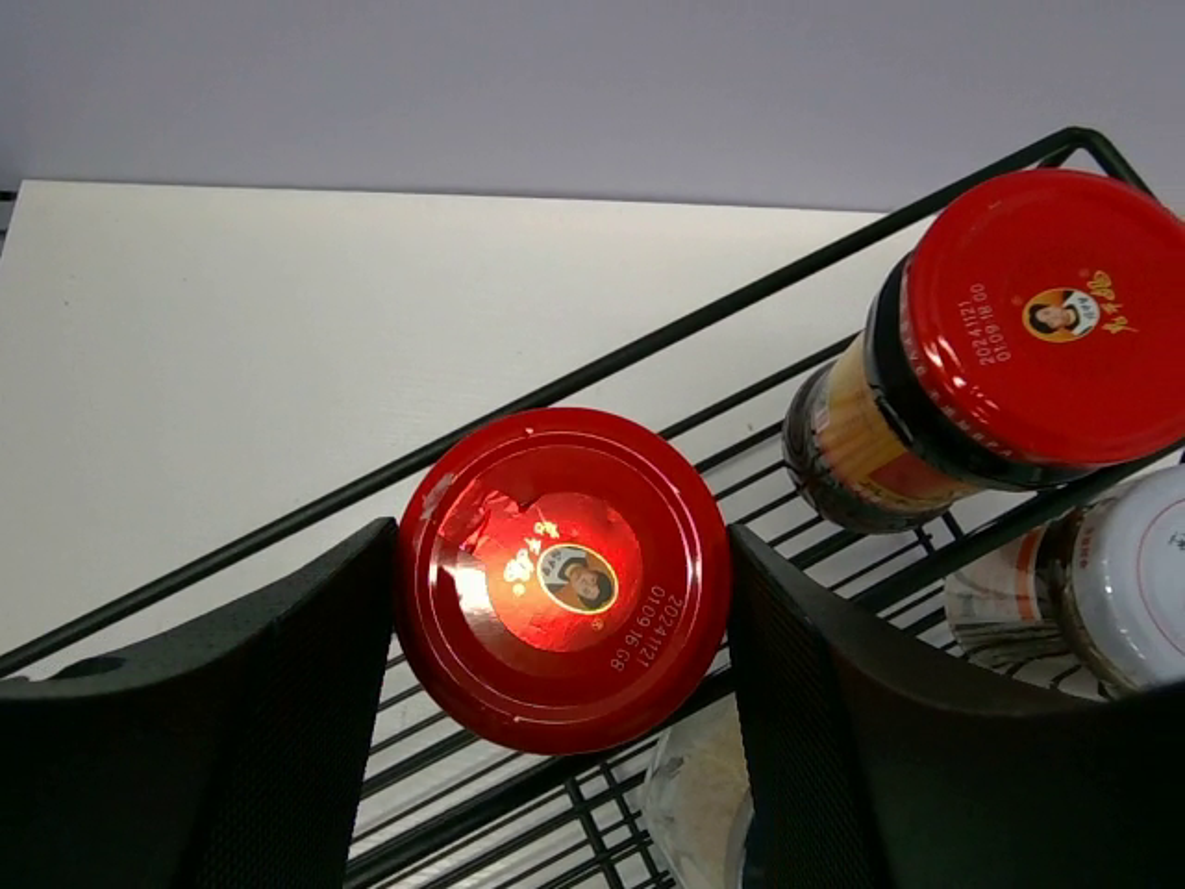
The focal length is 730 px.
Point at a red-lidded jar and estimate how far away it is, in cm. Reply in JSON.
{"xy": [561, 597], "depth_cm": 12.8}
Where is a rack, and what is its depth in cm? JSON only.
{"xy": [467, 832], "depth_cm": 15.9}
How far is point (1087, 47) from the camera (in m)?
0.321
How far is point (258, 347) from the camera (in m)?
0.446
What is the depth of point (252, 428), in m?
0.434
